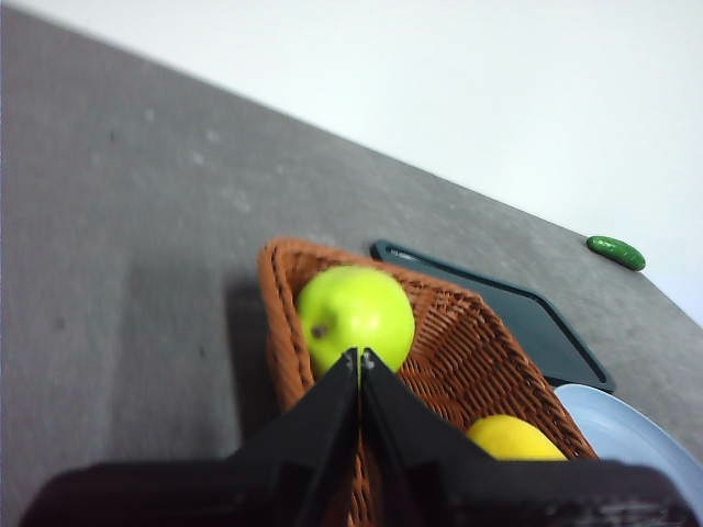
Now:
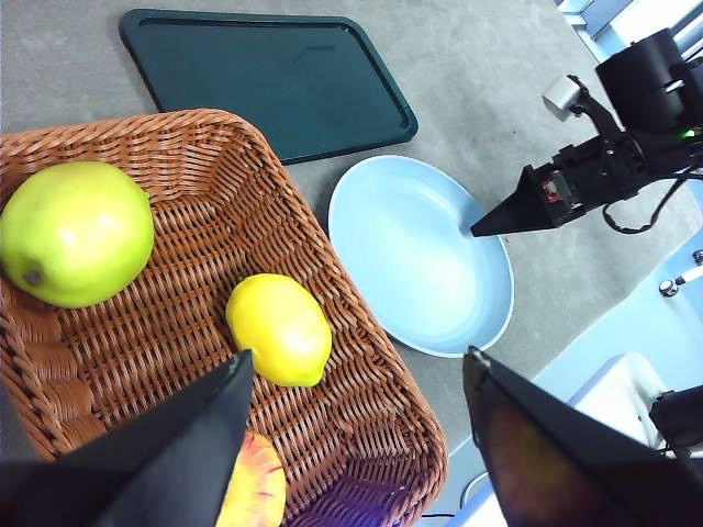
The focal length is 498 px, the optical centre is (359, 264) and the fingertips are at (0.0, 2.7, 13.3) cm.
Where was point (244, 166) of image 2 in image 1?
[475, 336]
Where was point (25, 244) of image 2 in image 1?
[331, 296]
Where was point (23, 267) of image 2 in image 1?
[317, 320]
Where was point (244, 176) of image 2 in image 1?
[473, 346]
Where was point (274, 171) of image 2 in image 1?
[509, 340]
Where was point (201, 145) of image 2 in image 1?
[441, 310]
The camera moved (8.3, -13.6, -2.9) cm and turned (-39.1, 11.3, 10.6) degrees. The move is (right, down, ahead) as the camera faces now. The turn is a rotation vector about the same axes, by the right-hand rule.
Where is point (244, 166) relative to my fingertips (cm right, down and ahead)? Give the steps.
Same point in image 1: (475, 336)
Lens distortion: small
Corrected for the turn = (475, 336) rotated by (39.1, -11.3, -10.6) degrees = (359, -47)
Disparity in y = -47 - 166 = -213 px
Pixels from centre = -47 - 264 = -311 px
Depth = (focal length * move down - pixels from centre * move ahead) / disparity = (498 * (-13.6) - (-311) * (-2.9)) / (-213) = (-6772.8 - 901.9) / (-213) = -7674.7 / (-213) = 36.0 cm
Right of the camera = (x - centre x) * depth / focal length = (244 - 359) * 36.0 / 498 = -8.3 cm
Down from the camera = (y - centre y) * depth / focal length = (166 - 264) * 36.0 / 498 = -7.1 cm
Offset = (right, down, depth) - fingertips = (-8.3, -7.1, 36.0) - (0.0, 2.7, 13.3) = (-8.3, -9.8, 22.7) cm
Would closing now pinch that exact spot? no
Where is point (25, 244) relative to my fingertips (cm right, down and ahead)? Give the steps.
Same point in image 1: (331, 296)
Lens distortion: small
Corrected for the turn = (331, 296) rotated by (39.1, -11.3, -10.6) degrees = (178, -77)
Disparity in y = -77 - 244 = -321 px
Pixels from centre = -77 - 264 = -341 px
Depth = (focal length * move down - pixels from centre * move ahead) / disparity = (498 * (-13.6) - (-341) * (-2.9)) / (-321) = (-6772.8 - 988.9) / (-321) = -7761.7 / (-321) = 24.2 cm
Right of the camera = (x - centre x) * depth / focal length = (25 - 359) * 24.2 / 498 = -16.2 cm
Down from the camera = (y - centre y) * depth / focal length = (244 - 264) * 24.2 / 498 = -1.0 cm
Offset = (right, down, depth) - fingertips = (-16.2, -1.0, 24.2) - (0.0, 2.7, 13.3) = (-16.2, -3.7, 10.9) cm
Would closing now pinch that exact spot? no
